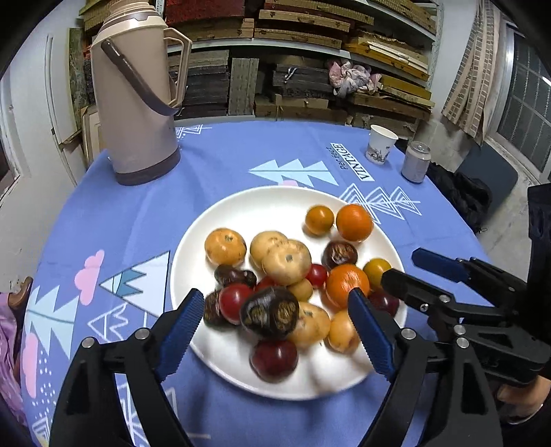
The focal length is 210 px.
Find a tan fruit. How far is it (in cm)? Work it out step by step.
Pixel: (287, 262)
Endpoints: (273, 279), (302, 243)
Span in pixels = √((302 − 273)² + (279 − 243)²) = 46 px
True span ≈ 4.3 cm
Depth = focal length × true span ÷ span in pixels = 210 × 4.3 ÷ 46 = 19.6 cm
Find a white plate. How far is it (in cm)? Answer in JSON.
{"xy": [220, 220], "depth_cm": 25.7}
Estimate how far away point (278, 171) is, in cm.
38.7
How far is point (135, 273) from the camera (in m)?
0.22
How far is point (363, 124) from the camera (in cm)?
121.4
